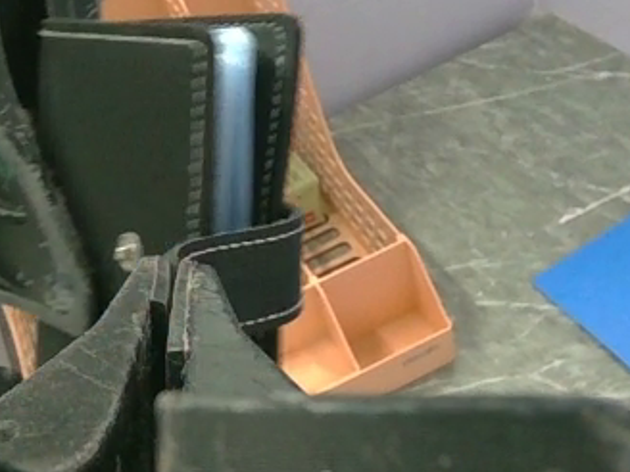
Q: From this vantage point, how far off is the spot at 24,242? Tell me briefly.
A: From the lens, the spot at 24,242 is about 213 mm away.
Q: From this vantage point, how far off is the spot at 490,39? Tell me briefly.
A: From the lens, the spot at 490,39 is about 1042 mm away.
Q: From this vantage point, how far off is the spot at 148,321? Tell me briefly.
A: From the lens, the spot at 148,321 is about 114 mm away.
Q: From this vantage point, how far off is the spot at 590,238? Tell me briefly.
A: From the lens, the spot at 590,238 is about 776 mm away.
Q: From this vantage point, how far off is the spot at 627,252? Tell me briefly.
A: From the lens, the spot at 627,252 is about 747 mm away.
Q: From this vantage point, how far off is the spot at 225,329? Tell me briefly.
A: From the lens, the spot at 225,329 is about 110 mm away.
